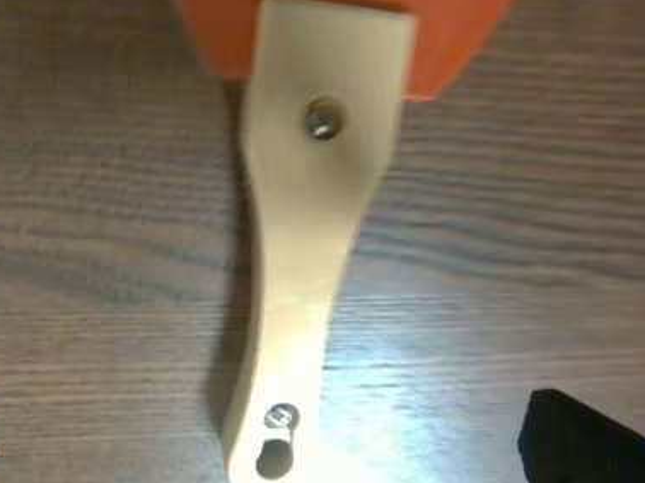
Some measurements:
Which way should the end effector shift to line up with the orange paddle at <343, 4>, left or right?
Right.
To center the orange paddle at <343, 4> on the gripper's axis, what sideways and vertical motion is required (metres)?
Right: 0.021 metres, then up: 0.063 metres.
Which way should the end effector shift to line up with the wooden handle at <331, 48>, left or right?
Right.
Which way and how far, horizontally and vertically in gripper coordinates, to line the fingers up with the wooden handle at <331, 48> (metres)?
Right: 0.019 metres, then up: 0.054 metres.
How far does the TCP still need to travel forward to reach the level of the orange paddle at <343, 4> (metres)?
Approx. 0.058 metres.
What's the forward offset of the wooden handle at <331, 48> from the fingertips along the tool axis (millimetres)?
Approx. 54 millimetres.
